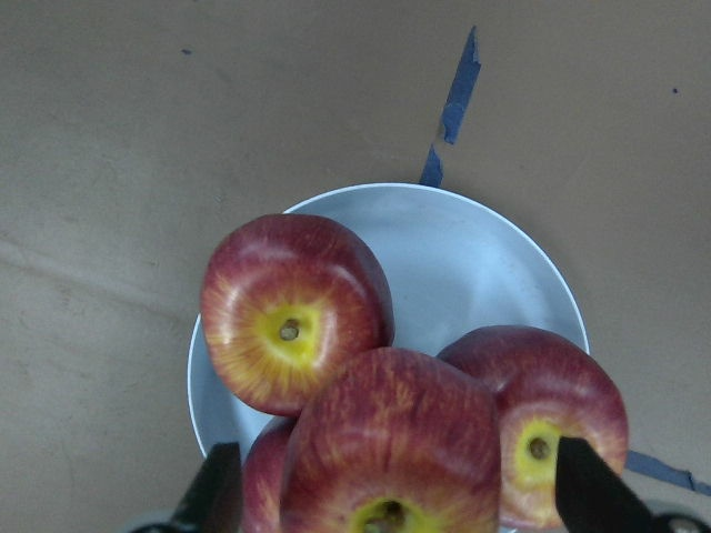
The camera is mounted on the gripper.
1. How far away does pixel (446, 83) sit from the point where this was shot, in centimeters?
approximately 26.9 centimeters
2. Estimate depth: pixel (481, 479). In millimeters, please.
approximately 136 millimeters
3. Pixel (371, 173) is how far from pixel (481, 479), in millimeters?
approximately 175 millimeters
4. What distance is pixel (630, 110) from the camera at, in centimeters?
approximately 27.0 centimeters
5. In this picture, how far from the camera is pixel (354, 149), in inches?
approximately 10.7 inches
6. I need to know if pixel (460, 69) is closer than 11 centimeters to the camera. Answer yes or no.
no
